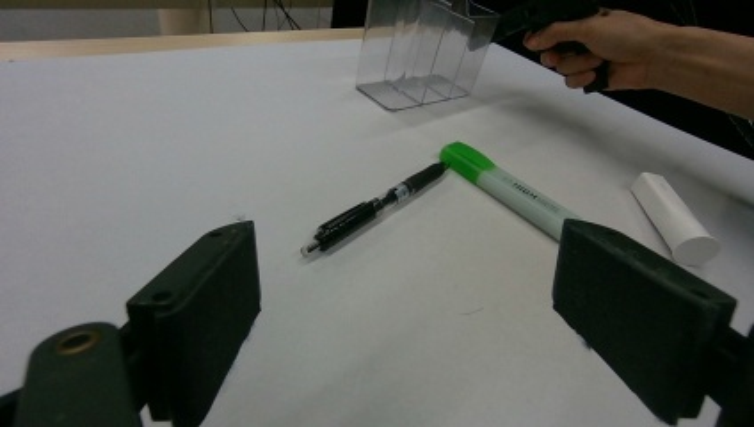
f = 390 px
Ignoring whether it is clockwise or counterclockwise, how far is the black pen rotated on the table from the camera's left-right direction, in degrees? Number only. 48
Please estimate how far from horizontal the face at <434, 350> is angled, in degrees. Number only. 0
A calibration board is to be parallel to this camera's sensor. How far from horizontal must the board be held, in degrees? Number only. 50
